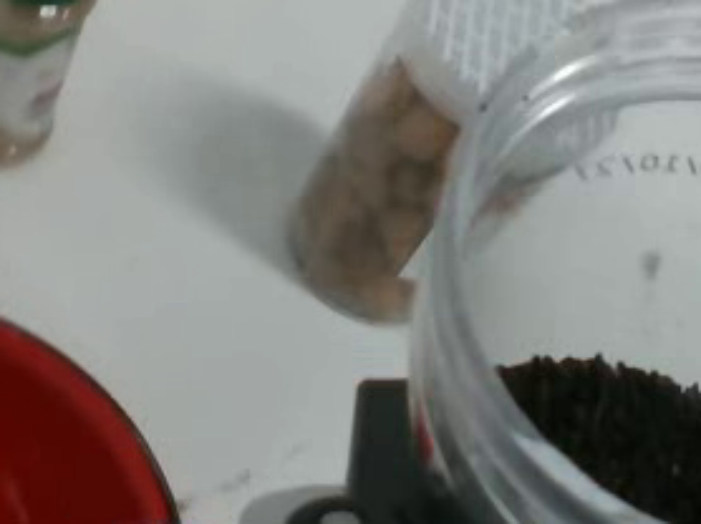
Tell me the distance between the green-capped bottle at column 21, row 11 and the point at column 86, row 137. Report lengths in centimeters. Approx. 8.3 cm
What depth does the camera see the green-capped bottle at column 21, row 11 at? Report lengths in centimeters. Approx. 43.5 cm
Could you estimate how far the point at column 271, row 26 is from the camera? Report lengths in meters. Approx. 0.572 m
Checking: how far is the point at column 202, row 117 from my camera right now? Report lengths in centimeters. Approx. 53.5 cm
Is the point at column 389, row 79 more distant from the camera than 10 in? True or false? True
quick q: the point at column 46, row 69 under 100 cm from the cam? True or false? True
